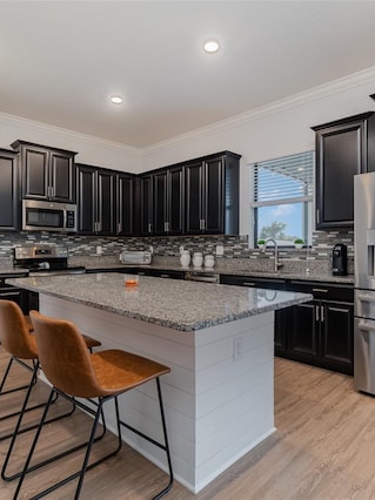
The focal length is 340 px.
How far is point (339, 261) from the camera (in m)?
3.50
